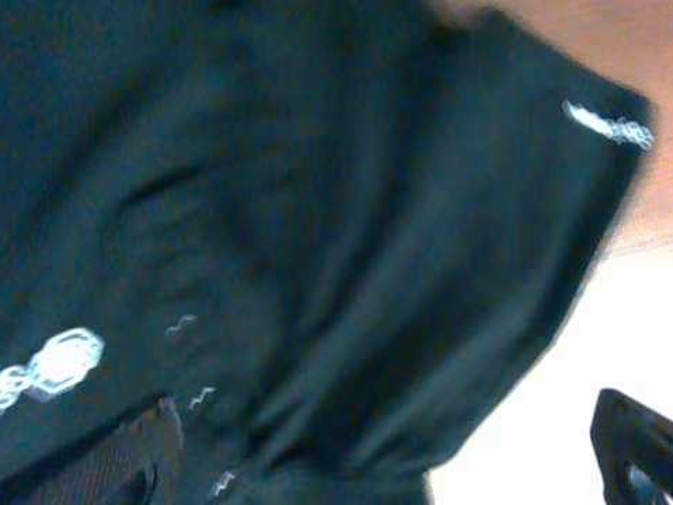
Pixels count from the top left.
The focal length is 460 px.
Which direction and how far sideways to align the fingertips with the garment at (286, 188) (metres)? 0.06 metres left
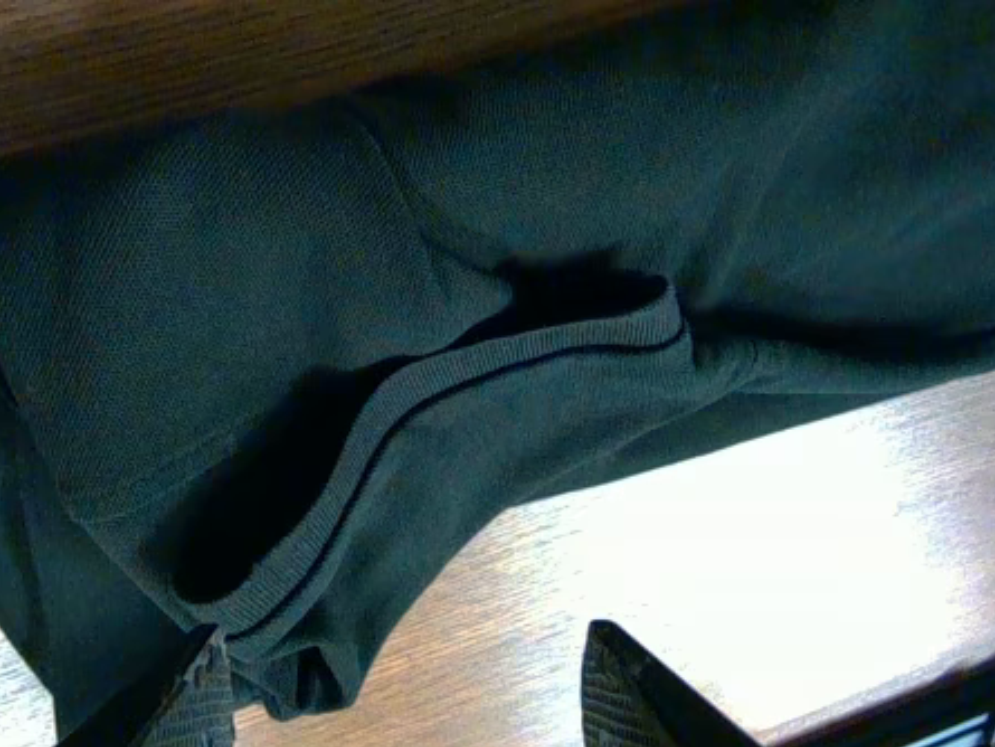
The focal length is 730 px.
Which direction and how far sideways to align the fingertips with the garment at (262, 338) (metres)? 0.03 metres left
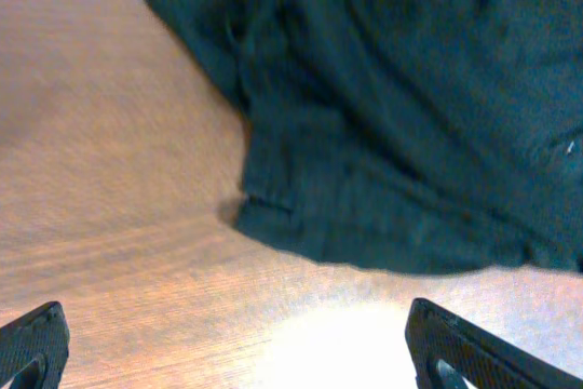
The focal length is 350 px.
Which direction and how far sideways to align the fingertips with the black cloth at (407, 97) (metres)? 0.16 metres right
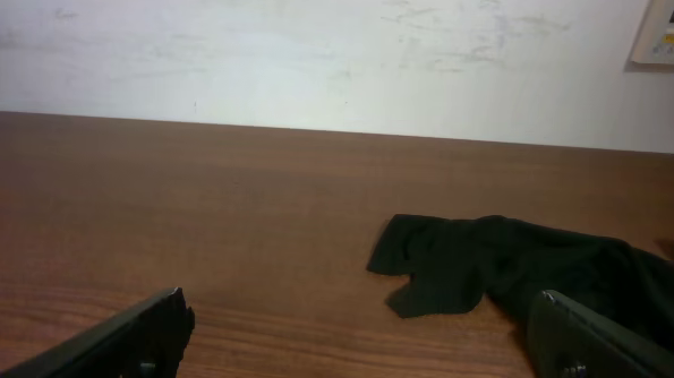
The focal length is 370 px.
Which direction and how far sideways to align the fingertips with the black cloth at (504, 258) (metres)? 0.13 metres right
